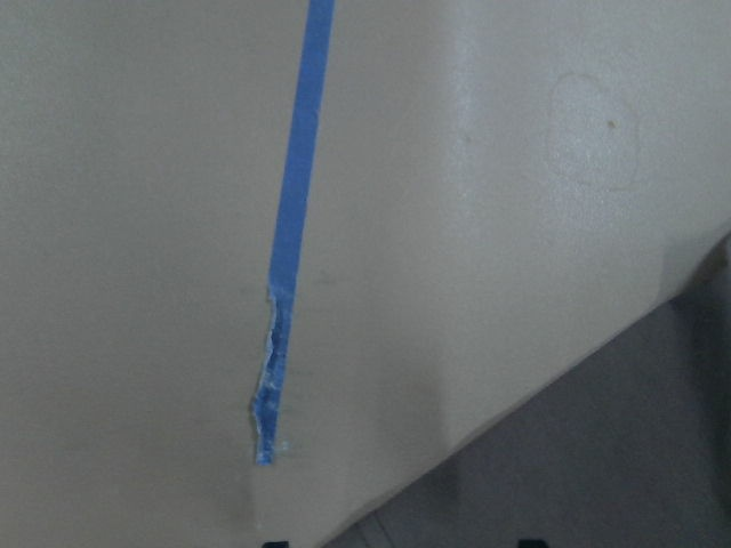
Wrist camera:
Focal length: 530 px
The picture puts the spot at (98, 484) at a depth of 169 mm.
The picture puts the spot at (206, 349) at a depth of 181 mm.
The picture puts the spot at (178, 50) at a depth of 201 mm.
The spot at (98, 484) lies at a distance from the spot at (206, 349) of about 53 mm.
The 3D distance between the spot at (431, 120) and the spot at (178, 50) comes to 100 mm.
